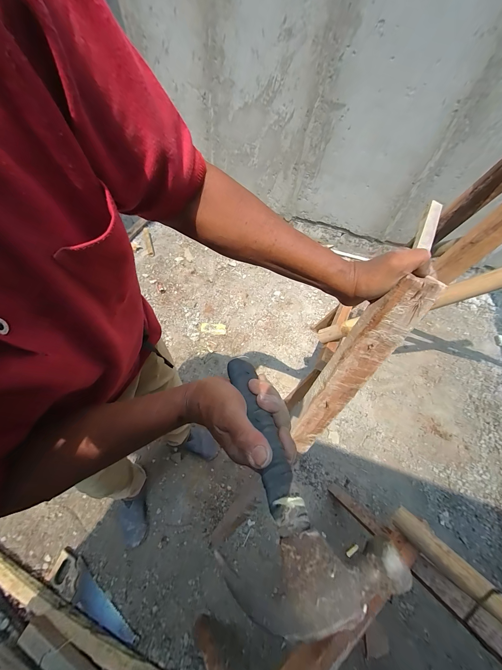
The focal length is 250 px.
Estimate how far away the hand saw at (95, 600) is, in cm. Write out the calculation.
Opposite edges: (62, 550), (131, 646)
True size: about 42.5 cm
Size in the image = sqrt((131 - 62)^2 + (646 - 550)^2) = 118 px
Distance = focal length * true size / size in the image = 250 * 42.5 / 118 = 90.0 cm
